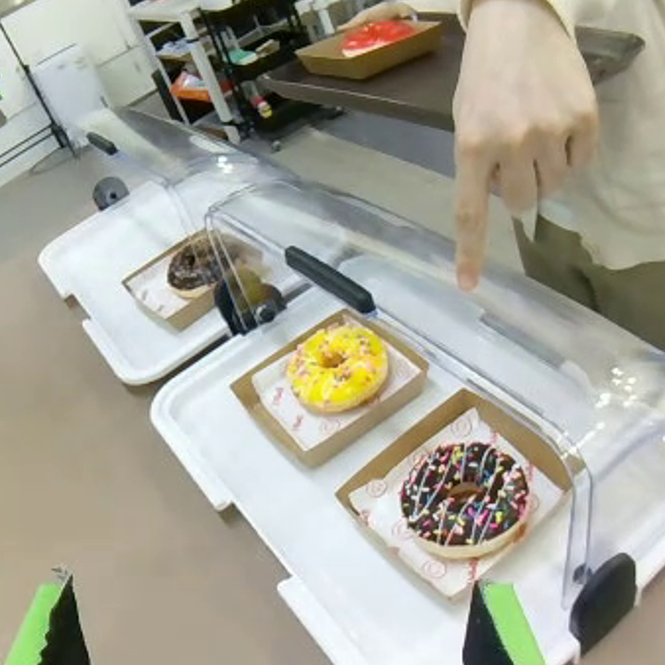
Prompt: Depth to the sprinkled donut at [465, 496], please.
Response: About 49.0cm.

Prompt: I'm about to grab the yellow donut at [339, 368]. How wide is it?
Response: Somewhere near 8.9cm.

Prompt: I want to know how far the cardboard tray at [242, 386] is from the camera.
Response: 67.1cm from the camera.

